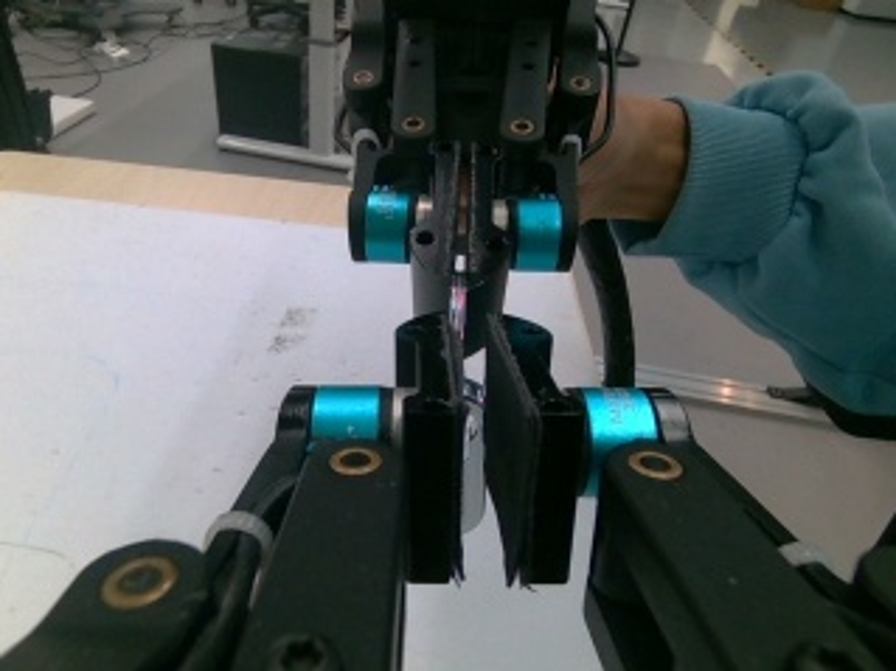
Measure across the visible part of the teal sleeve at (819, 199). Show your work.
Actual size ≈ 13.7 cm
Opposite edges: (804, 376), (829, 83)
Size in pixels = √((829 - 804)² + (376 - 83)²) = 294 px
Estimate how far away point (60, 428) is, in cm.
34.0
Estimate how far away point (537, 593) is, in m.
0.292
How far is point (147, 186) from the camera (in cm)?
59.4
